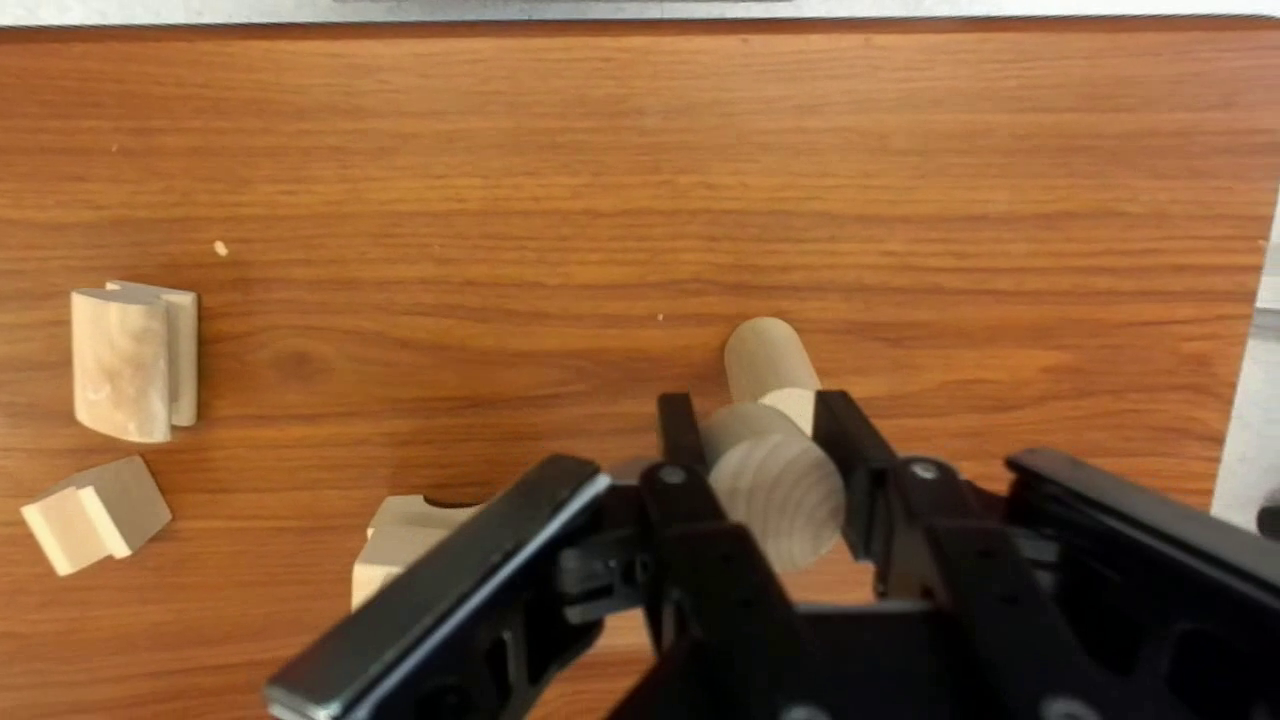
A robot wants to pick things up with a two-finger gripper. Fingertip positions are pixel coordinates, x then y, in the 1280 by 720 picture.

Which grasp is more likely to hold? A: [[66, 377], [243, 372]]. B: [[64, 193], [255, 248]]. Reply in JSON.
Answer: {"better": "A", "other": "misses"}

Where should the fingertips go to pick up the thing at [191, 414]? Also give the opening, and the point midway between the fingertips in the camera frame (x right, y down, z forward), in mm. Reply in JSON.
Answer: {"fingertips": [[127, 244], [174, 454]], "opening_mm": 81, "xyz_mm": [-182, -4, 273]}

